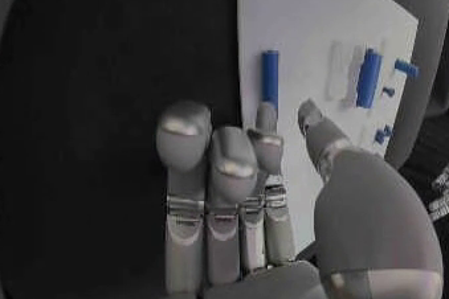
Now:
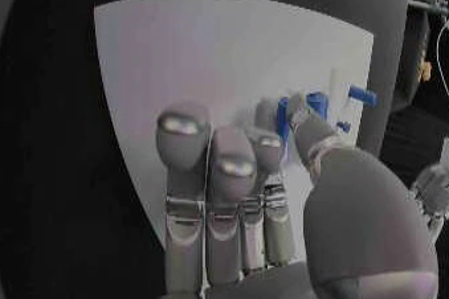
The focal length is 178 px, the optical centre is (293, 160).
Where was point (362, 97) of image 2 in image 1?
[406, 69]
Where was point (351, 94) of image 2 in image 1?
[397, 66]
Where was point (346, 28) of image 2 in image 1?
[396, 6]
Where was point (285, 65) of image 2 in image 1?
[354, 16]
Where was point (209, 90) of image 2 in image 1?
[308, 9]
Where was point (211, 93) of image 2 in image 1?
[309, 11]
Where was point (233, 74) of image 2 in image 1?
[323, 6]
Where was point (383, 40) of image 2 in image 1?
[425, 30]
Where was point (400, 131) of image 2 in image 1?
[432, 139]
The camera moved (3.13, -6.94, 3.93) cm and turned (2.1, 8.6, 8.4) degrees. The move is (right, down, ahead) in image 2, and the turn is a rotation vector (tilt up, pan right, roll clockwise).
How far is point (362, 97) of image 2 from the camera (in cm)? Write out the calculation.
Same point in image 1: (406, 69)
Lens distortion: too large to triangulate
Depth ≈ 23.6 cm
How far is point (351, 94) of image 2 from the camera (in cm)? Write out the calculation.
Same point in image 1: (397, 66)
Lens distortion: too large to triangulate
Depth ≈ 24.9 cm
